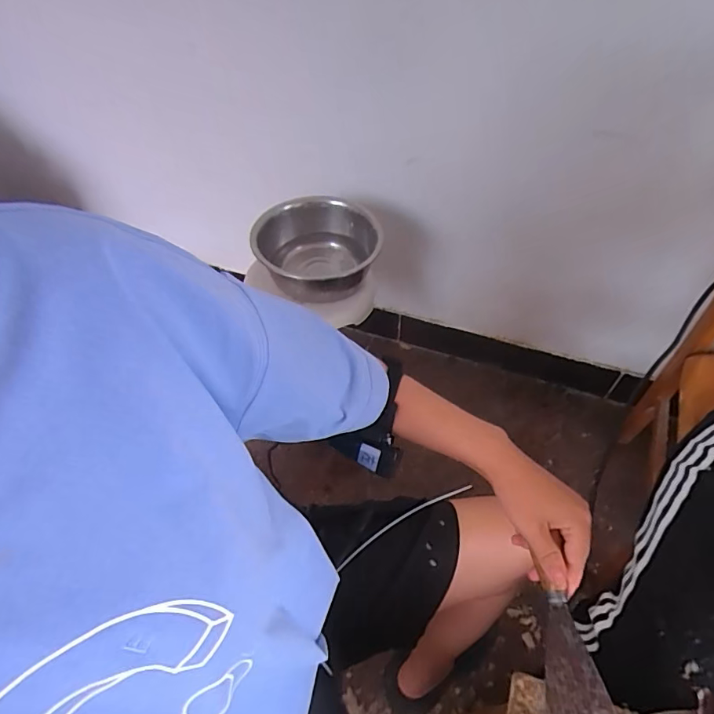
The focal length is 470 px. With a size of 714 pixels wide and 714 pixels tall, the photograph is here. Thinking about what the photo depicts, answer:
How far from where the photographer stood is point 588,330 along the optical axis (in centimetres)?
119.2

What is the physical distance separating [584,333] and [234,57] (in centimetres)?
100.2

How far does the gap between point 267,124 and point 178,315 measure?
2.279ft

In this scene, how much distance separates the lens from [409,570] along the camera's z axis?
558 mm

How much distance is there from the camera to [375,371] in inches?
16.59

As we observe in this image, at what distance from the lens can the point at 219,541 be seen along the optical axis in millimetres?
239

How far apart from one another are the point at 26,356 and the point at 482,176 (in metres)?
0.92

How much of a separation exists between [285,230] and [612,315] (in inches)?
31.77

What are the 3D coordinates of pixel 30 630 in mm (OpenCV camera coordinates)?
(-118, 98, 169)

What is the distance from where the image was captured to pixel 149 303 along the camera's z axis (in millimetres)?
222

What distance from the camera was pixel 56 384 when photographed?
0.611 feet

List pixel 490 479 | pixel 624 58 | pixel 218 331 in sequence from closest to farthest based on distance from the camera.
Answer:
pixel 218 331 < pixel 490 479 < pixel 624 58

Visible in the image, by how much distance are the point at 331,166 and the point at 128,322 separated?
2.668ft

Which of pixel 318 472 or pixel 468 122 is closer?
pixel 468 122

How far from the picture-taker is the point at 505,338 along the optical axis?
1.29 metres

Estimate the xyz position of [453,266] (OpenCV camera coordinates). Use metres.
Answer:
(0.246, -0.232, 1.199)

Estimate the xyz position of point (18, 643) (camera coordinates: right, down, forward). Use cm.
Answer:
(-12.0, 10.2, 16.6)

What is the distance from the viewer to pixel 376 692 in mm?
927

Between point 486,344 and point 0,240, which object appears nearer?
point 0,240

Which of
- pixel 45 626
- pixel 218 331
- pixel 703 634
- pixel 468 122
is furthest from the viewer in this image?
pixel 468 122

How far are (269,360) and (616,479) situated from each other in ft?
3.69

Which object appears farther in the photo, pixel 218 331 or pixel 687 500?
pixel 687 500

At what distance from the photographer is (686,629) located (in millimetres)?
497
